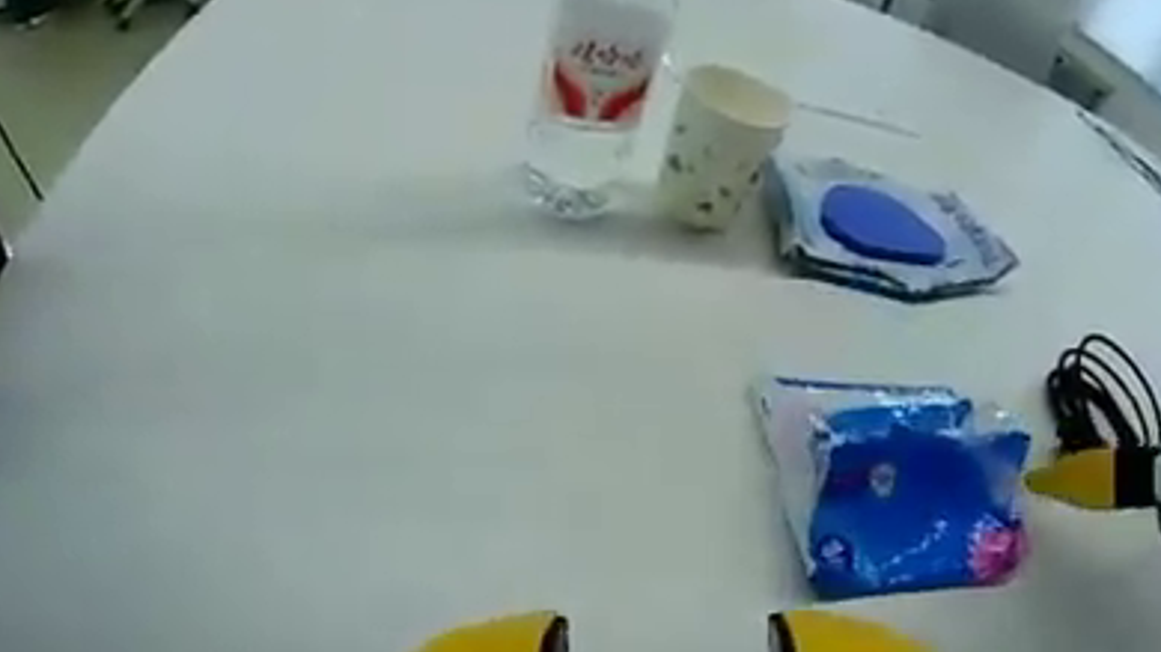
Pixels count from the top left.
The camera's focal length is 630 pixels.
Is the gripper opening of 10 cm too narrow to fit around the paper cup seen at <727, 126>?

No.

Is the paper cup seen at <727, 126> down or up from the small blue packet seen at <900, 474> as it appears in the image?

Up.

